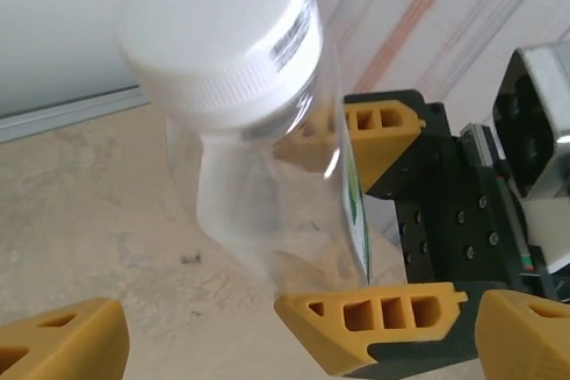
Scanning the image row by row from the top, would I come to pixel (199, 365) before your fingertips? No.
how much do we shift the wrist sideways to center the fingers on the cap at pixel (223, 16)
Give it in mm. Around 14mm left.
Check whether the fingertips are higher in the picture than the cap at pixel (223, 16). No.
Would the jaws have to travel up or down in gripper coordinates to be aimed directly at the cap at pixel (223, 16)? It's up in the gripper's frame.
